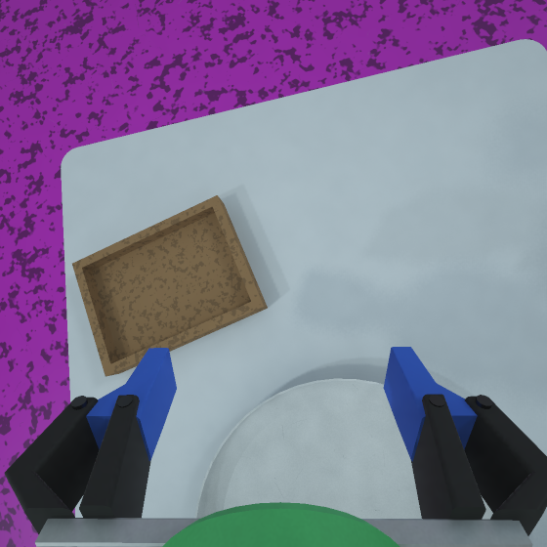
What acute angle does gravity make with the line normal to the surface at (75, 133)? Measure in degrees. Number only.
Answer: 0
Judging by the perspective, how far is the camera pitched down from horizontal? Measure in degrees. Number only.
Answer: 77
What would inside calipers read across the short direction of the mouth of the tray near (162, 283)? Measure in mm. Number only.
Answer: 76
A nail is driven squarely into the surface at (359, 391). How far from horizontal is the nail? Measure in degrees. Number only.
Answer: 56
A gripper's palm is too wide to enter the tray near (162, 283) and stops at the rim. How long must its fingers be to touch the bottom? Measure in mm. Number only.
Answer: 11
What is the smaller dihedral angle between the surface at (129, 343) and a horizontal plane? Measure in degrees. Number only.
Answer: 0
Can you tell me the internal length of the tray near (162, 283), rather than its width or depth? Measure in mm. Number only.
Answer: 110
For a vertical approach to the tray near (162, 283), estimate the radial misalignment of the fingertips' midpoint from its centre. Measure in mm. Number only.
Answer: 107
